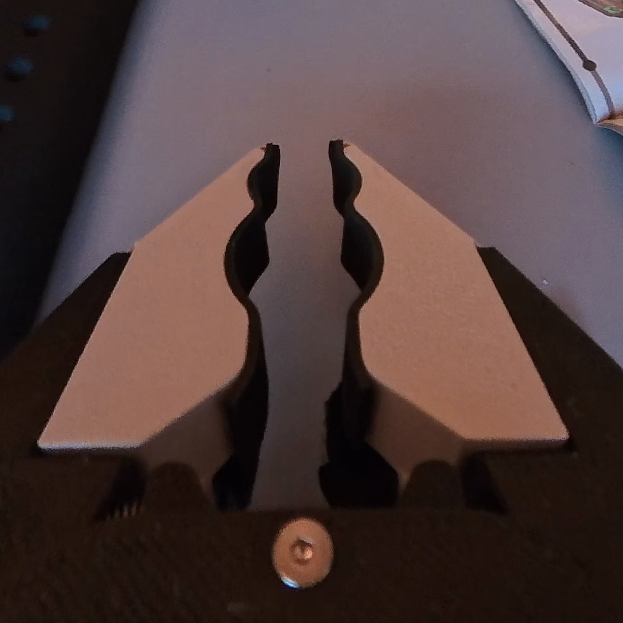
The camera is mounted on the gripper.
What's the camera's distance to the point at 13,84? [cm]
It's roughly 17.4 centimetres from the lens.
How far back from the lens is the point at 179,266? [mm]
92 millimetres from the camera.
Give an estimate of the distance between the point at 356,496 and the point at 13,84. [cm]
About 18.1 centimetres, straight-line.
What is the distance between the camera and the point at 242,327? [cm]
It's 8.2 centimetres away.
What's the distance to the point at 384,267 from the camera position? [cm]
The camera is 9.2 centimetres from the point at 384,267.
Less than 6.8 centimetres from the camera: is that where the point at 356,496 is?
no
